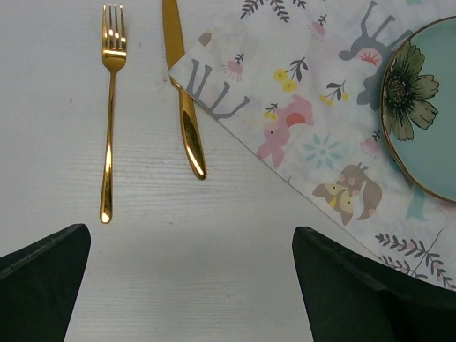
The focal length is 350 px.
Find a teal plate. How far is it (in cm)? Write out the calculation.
Position in the image: (435, 99)
Edges: (435, 22), (435, 196)
Span in the image = 196 - 22 = 174 px
True span ≈ 17.8 cm
Depth = focal length * true span / span in the image = 350 * 17.8 / 174 = 35.8 cm
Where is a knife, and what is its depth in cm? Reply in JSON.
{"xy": [170, 16], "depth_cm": 34.8}
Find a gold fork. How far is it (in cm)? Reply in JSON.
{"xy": [114, 37], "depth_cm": 34.3}
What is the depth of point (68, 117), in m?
0.340
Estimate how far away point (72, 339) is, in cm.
33.3
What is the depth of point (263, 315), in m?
0.345
